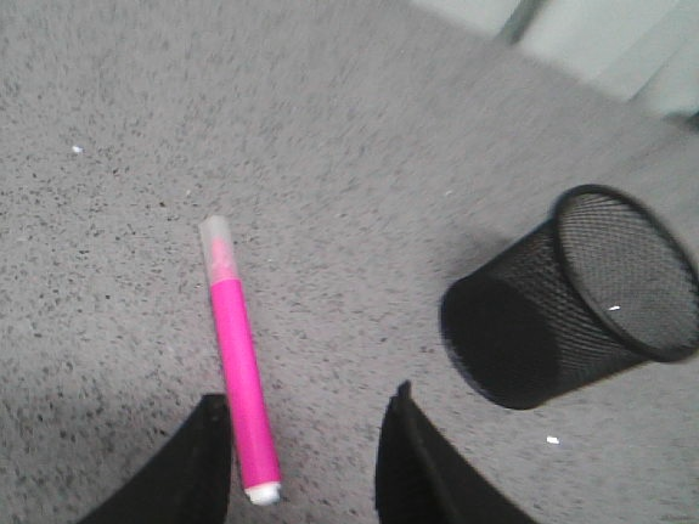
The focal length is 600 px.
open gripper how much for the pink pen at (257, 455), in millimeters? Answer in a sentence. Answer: The true width of the pink pen at (257, 455) is 15mm.
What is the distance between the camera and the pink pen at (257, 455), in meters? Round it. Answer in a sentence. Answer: Relative to the camera, the pink pen at (257, 455) sits at a depth of 0.25m.
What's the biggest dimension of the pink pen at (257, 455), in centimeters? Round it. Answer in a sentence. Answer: Physically, the pink pen at (257, 455) is about 14cm in length.
